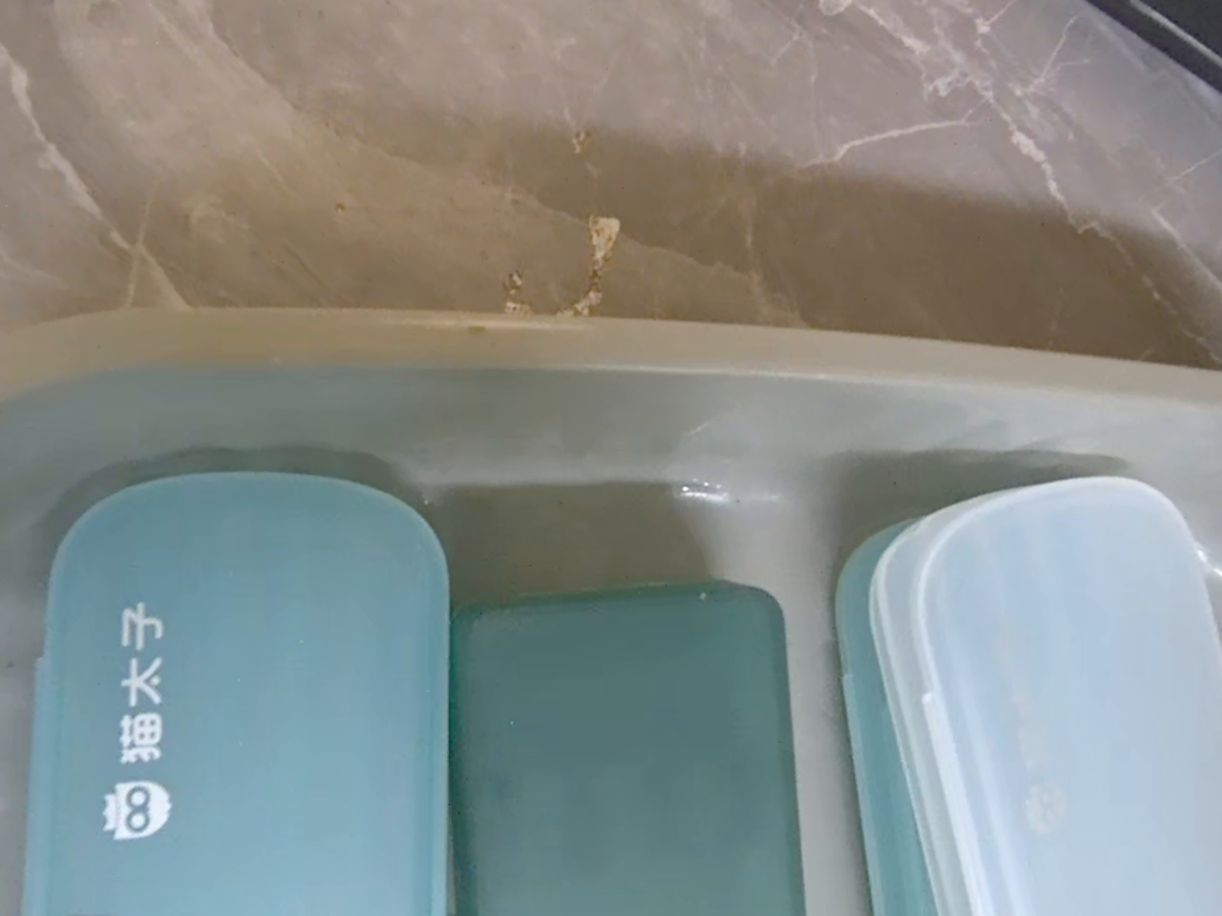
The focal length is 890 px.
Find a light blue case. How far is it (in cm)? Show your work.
Pixel: (242, 824)
Endpoints: (25, 883), (443, 880)
Apparent size = √((443 − 25)² + (883 − 880)²) = 418 px
Physical size ≈ 7.4 cm
Depth = focal length × physical size ÷ apparent size = 890 × 7.4 ÷ 418 = 15.8 cm
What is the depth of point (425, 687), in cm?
17.3
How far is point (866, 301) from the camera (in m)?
0.231
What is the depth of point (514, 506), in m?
0.202
